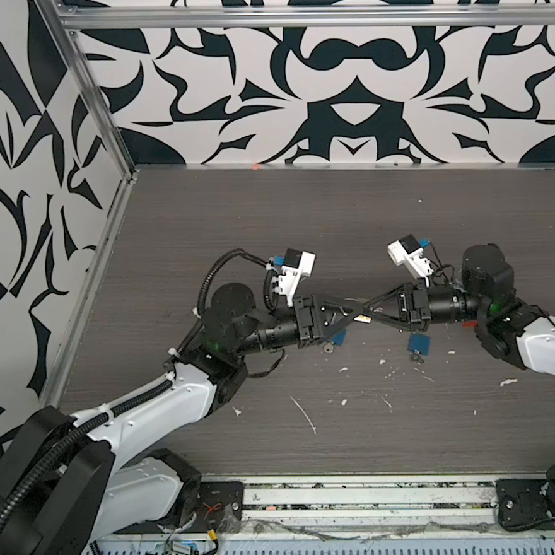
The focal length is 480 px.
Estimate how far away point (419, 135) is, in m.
1.227
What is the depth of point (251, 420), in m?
0.853
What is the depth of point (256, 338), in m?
0.677
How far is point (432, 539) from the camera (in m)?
0.733
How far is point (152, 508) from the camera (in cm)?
60.7
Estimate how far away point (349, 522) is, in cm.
74.8
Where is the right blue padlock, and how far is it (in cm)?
(420, 344), 94.1 cm
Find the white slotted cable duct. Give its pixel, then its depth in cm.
(310, 554), 71.9 cm
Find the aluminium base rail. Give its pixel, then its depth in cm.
(272, 508), 76.6 cm
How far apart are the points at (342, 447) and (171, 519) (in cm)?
28.8
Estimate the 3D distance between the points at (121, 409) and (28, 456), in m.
0.087
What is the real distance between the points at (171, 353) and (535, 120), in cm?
100.0
